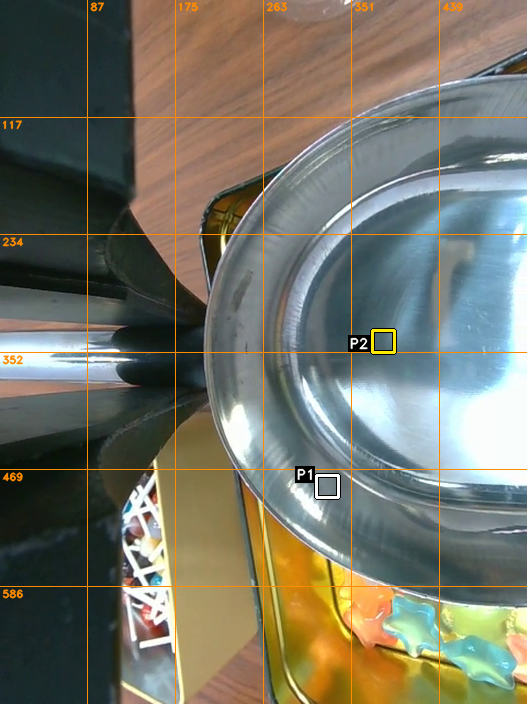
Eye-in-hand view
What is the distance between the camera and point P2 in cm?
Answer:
12.8 centimetres
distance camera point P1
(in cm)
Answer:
12.6 centimetres
